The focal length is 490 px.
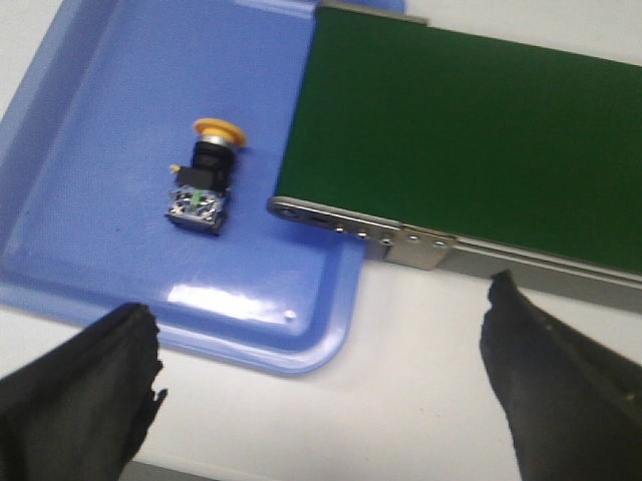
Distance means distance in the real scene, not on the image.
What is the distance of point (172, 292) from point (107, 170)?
0.10 m

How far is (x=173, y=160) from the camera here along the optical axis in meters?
0.37

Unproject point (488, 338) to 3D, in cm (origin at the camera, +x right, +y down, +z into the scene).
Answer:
(3.7, 2.7, 11.0)

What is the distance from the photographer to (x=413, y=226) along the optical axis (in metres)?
0.29

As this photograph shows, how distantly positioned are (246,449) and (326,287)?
0.360 feet

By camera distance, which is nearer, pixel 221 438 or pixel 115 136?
pixel 221 438

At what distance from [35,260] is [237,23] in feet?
0.79

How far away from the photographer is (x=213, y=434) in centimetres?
30.4

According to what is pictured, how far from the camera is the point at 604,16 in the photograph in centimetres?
43.7

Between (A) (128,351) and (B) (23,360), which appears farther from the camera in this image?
(B) (23,360)

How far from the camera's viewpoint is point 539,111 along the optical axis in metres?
0.32

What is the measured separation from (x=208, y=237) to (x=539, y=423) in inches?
11.27

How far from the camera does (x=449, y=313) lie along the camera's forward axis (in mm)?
337

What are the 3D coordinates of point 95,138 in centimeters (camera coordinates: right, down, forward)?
(-16.8, -5.9, 36.9)

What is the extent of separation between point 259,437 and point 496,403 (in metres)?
0.15

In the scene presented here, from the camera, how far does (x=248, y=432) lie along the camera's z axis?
0.999ft

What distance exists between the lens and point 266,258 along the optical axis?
1.125ft

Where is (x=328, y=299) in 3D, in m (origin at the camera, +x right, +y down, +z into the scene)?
(0.004, 0.052, 0.319)

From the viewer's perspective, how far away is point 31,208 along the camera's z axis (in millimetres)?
348

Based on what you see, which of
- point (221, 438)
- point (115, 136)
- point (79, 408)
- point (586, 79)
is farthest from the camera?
point (115, 136)

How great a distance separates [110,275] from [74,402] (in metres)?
0.28

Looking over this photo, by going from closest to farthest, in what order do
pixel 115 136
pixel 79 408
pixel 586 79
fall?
1. pixel 79 408
2. pixel 586 79
3. pixel 115 136

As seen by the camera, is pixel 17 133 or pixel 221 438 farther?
pixel 17 133
